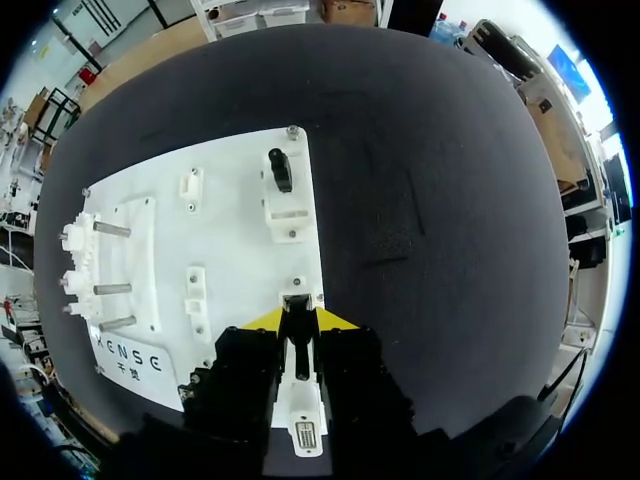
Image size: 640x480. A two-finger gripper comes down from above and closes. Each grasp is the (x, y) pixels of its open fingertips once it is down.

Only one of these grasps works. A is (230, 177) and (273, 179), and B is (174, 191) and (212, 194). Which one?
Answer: B

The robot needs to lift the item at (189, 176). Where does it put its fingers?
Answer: [[178, 185], [211, 186]]

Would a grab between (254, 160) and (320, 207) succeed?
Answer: Yes

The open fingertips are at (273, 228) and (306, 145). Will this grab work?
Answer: Yes

